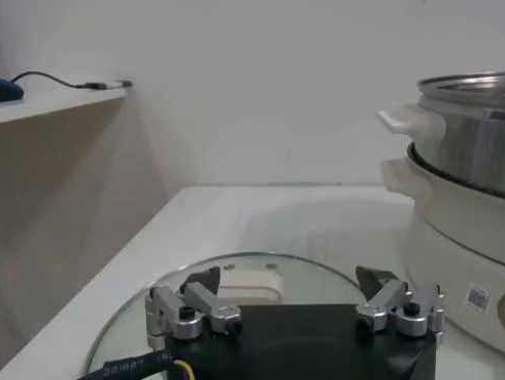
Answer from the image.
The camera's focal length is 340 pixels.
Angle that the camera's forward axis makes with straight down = 69°
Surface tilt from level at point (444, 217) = 82°
